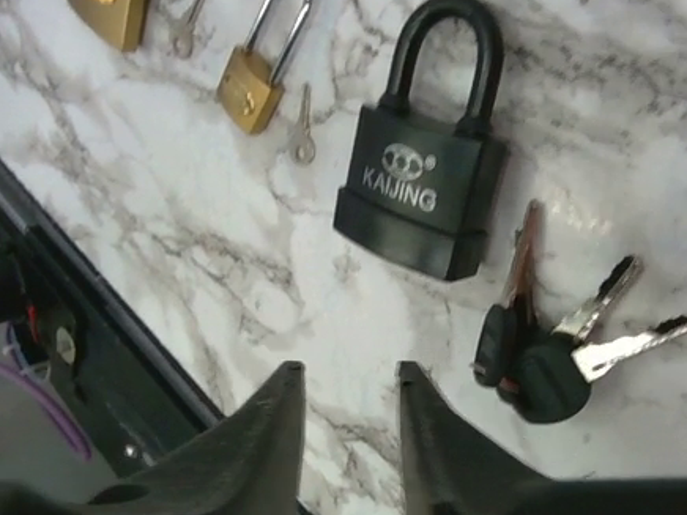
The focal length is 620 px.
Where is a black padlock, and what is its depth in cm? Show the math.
Location: (415, 200)
Edges: (361, 113), (507, 150)
Span in pixels = √((507 - 361)² + (150 - 113)²) = 151 px
Real span ≈ 5.2 cm
Distance = focal length · real span / span in pixels = 620 · 5.2 / 151 = 21.4 cm
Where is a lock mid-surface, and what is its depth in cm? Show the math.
Location: (248, 95)
Edges: (234, 119), (264, 59)
Span in pixels = √((264 - 234)² + (119 - 59)²) = 67 px
Real span ≈ 3.0 cm
Distance = focal length · real span / span in pixels = 620 · 3.0 / 67 = 27.8 cm
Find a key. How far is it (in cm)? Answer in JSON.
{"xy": [185, 29], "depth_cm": 30.6}
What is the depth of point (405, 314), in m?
0.254
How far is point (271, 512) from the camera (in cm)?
9.9
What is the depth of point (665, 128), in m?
0.174
